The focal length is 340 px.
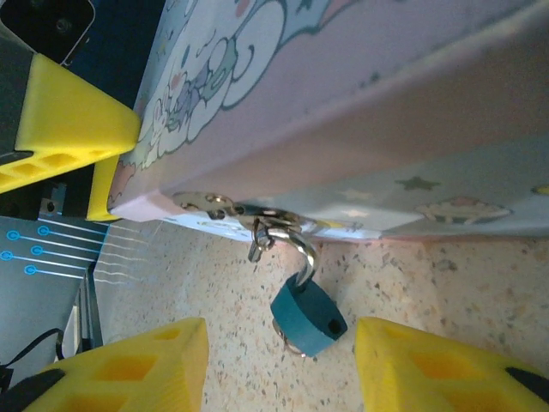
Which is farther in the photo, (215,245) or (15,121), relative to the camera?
(215,245)

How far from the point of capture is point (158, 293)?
0.925 feet

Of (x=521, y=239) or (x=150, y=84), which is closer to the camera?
(x=521, y=239)

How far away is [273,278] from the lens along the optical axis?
160 mm

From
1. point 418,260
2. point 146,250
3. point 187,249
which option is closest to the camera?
point 418,260

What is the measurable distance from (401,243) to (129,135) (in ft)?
0.352

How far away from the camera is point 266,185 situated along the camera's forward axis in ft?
0.240

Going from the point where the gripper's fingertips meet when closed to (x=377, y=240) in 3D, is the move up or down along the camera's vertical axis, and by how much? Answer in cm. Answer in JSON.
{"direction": "up", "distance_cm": 2.4}

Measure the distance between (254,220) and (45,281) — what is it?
2.189 feet

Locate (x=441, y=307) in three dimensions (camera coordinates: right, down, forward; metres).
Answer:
(0.047, 0.028, 0.094)

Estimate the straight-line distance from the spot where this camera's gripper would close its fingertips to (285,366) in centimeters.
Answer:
5.4

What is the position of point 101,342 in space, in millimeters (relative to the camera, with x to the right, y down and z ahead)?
(-206, 157, 393)

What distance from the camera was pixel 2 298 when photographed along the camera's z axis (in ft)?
1.888

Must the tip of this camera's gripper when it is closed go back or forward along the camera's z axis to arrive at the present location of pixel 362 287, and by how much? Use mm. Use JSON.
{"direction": "forward", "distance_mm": 25}

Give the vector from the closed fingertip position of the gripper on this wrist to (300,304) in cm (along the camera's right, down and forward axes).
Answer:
(0.7, -0.4, 1.7)

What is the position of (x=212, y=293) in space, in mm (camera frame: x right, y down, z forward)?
(-39, 51, 205)

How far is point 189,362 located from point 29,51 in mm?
115

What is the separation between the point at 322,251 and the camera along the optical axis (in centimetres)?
13.8

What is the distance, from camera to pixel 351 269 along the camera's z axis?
0.124 meters

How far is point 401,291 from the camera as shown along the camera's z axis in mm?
105

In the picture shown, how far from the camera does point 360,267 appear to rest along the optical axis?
0.121m

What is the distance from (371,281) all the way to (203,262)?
139 millimetres

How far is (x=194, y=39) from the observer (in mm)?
101

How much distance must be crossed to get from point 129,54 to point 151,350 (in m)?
0.652

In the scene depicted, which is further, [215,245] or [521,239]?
[215,245]

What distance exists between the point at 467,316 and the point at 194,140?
0.083m

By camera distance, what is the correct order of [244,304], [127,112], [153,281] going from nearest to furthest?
1. [127,112]
2. [244,304]
3. [153,281]
